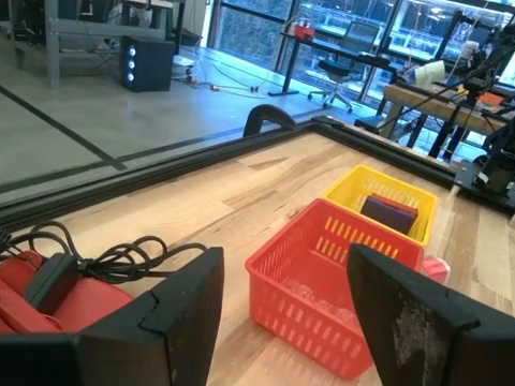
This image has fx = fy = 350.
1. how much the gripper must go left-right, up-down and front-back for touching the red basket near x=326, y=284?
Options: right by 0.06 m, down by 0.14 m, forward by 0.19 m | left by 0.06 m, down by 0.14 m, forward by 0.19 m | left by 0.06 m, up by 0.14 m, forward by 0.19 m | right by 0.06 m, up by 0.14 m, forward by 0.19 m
right by 0.06 m, down by 0.14 m, forward by 0.19 m
